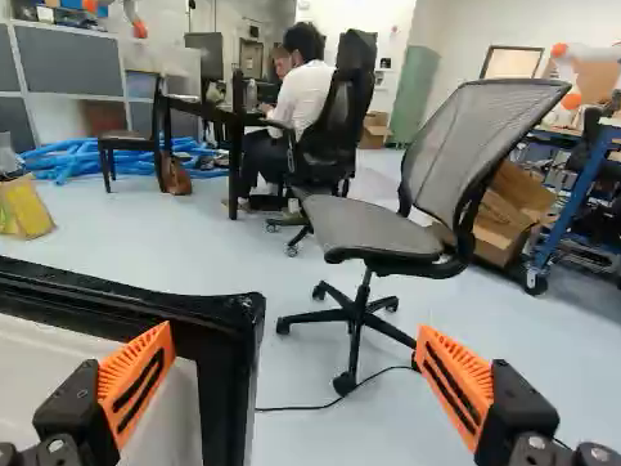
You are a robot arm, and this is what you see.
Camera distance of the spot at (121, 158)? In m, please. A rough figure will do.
3.03 m
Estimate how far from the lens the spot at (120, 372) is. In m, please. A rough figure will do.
0.12 m
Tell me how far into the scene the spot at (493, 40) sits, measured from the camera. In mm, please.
5737 mm
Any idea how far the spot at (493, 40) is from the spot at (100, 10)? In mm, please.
5926 mm
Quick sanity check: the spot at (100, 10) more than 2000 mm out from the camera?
yes
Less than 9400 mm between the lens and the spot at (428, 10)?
yes
